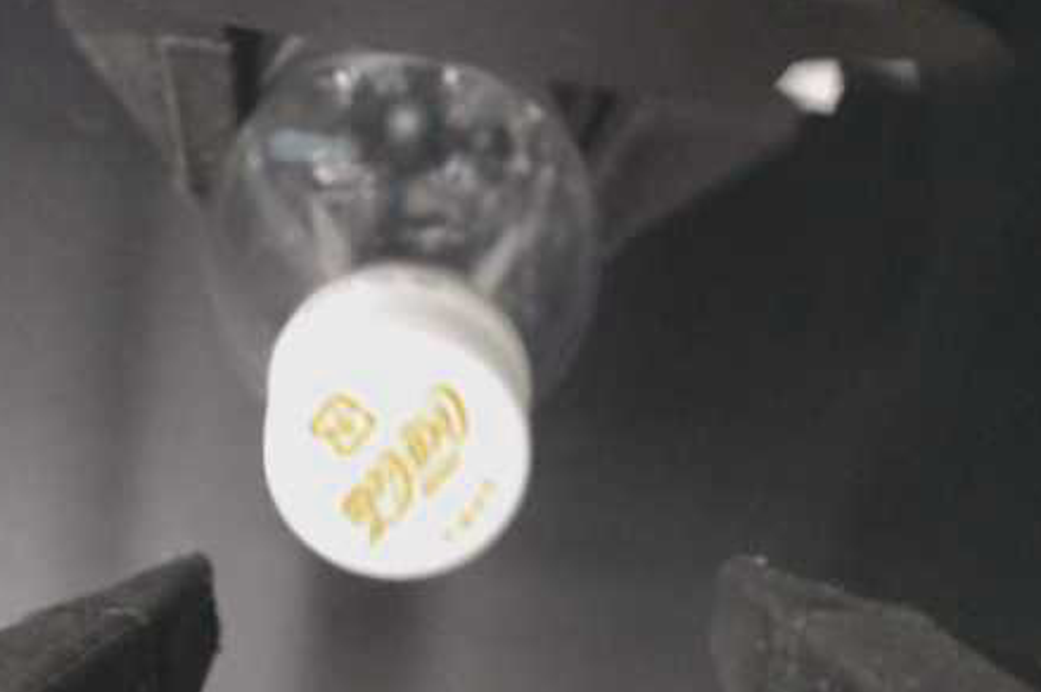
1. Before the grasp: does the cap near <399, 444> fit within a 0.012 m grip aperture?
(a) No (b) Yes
a
